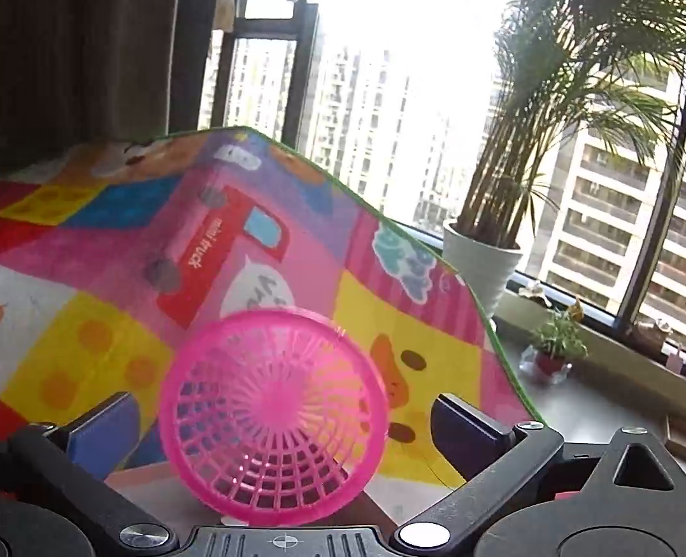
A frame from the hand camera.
[request] Depth of pixel (528,332) from the viewer? Use feet.
[reply] 6.3 feet
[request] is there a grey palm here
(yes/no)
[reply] no
[request] Checking: how far is the potted palm seen at (486,257) from my camera right now? Use feet. (Use 'missing' if it's out of view.)
[reply] 5.4 feet
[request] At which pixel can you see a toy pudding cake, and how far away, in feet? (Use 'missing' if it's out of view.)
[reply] missing
[request] How far does the camera sit from pixel (325,223)? Use feet.
[reply] 1.7 feet
